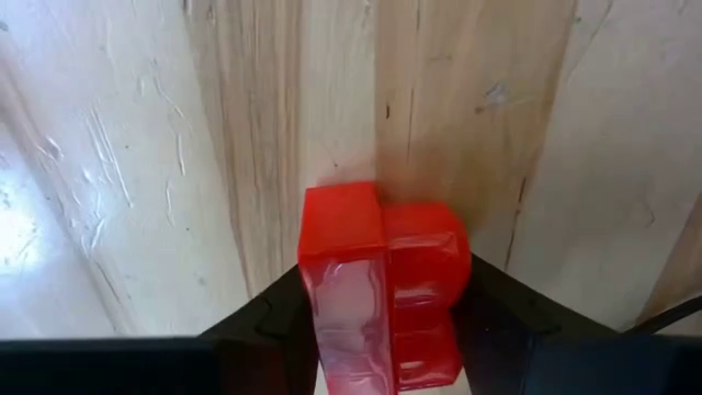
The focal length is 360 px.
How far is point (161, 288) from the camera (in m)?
0.121
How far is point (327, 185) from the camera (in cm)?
9.7
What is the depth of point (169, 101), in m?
0.089
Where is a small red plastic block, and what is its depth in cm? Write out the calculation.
Pixel: (384, 257)
Endpoints: (306, 288), (462, 288)
Span in pixels = 462 - 306 = 156 px
Actual span ≈ 3.5 cm
Depth = focal length * actual span / span in pixels = 360 * 3.5 / 156 = 8.1 cm
